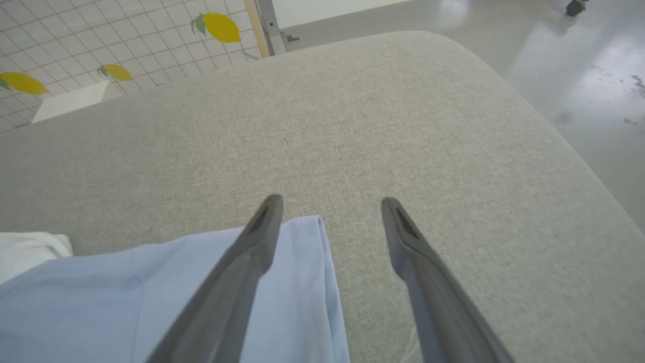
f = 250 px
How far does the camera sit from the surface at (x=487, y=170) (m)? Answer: ~0.20 m
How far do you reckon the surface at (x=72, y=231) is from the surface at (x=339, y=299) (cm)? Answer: ~21 cm
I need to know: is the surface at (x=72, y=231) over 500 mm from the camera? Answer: no
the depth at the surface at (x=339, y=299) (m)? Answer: ~0.15 m
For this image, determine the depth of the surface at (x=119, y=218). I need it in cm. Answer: ~19 cm
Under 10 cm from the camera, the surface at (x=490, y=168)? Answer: no
